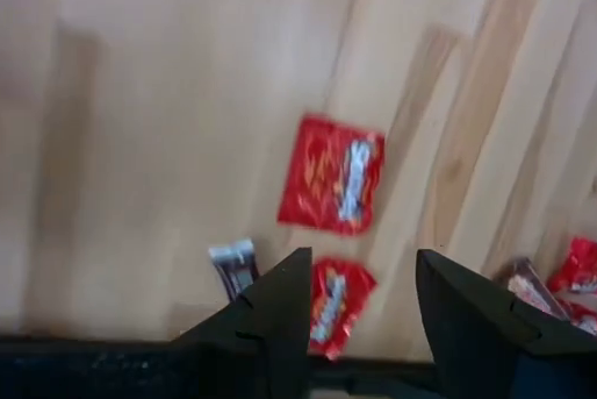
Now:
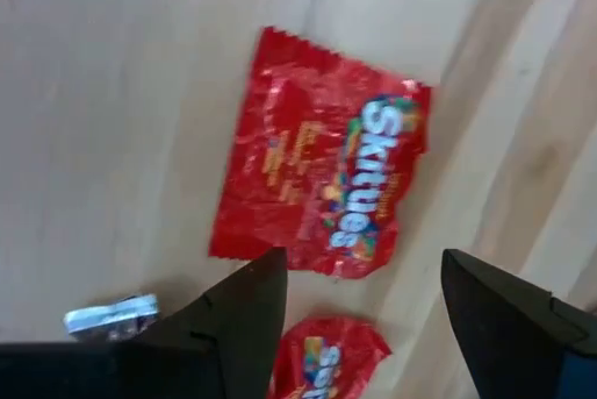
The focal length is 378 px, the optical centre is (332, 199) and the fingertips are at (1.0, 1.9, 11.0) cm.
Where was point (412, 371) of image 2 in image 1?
[391, 303]
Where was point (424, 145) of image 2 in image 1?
[383, 162]
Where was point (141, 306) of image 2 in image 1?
[245, 247]
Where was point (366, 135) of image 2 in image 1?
[353, 159]
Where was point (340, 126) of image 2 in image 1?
[340, 155]
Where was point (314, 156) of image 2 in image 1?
[328, 170]
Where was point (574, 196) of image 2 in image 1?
[478, 188]
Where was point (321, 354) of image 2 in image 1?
[335, 278]
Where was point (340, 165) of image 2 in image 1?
[341, 174]
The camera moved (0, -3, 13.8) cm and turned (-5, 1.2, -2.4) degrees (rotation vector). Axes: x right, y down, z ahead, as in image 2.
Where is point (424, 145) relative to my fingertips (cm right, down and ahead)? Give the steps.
Same point in image 1: (383, 162)
Lens distortion: small
Without the rotation = (383, 162) rotated by (5, -1.2, 2.4) degrees = (378, 131)
Shift in x = 378 - 424 = -46 px
Pixels from centre = 378 - 332 = 46 px
Depth = (focal length * move right - pixels from centre * move ahead) / shift = (378 * 0 - 46 * 13.8) / (-46) = (0 - 634.8) / (-46) = -634.8 / (-46) = 13.8 cm
Right of the camera = (x - centre x) * depth / focal length = (424 - 332) * 13.8 / 378 = 3.4 cm
Down from the camera = (y - centre y) * depth / focal length = (145 - 199) * 13.8 / 378 = -2.0 cm
Offset = (right, down, depth) - fingertips = (3.4, -2.0, 13.8) - (1.0, 1.9, 11.0) = (2.4, -3.9, 2.8) cm
Is that point where the fingertips would close? no
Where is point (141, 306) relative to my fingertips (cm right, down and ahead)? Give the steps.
Same point in image 1: (245, 247)
Lens distortion: small
Without the rotation = (245, 247) rotated by (5, -1.2, 2.4) degrees = (236, 210)
Shift in y = 210 - 306 = -96 px
Pixels from centre = 210 - 199 = 11 px
Depth = (focal length * move down - pixels from centre * move ahead) / shift = (378 * (-3) - 11 * 13.8) / (-96) = (-1134 - 151.8) / (-96) = -1285.8 / (-96) = 13.4 cm
Right of the camera = (x - centre x) * depth / focal length = (141 - 332) * 13.4 / 378 = -6.8 cm
Down from the camera = (y - centre y) * depth / focal length = (306 - 199) * 13.4 / 378 = 3.8 cm
Offset = (right, down, depth) - fingertips = (-6.8, 3.8, 13.4) - (1.0, 1.9, 11.0) = (-7.8, 1.9, 2.4) cm
Is that point where the fingertips would close? no
